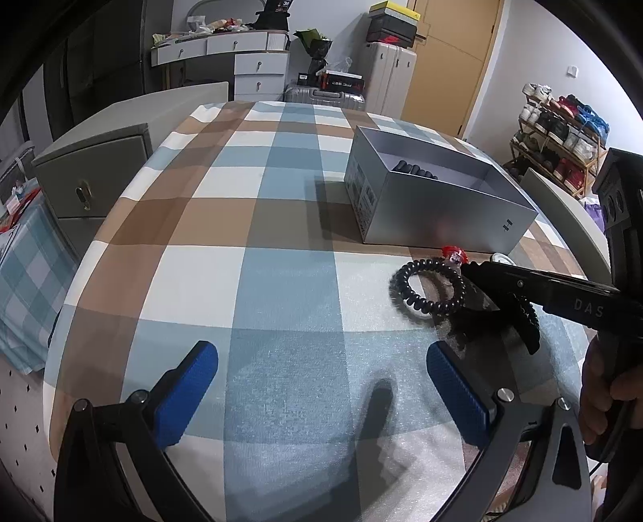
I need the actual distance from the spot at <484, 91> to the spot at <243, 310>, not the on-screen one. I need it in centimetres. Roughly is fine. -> The distance is about 271cm.
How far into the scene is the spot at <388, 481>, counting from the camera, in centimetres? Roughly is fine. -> I'd estimate 9cm.
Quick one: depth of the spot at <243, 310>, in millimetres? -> It's roughly 136mm from the lens.
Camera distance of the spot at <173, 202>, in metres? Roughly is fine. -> Depth: 0.19m.
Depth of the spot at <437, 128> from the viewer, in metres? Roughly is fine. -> Roughly 1.88m from the viewpoint.
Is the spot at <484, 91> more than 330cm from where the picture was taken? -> no
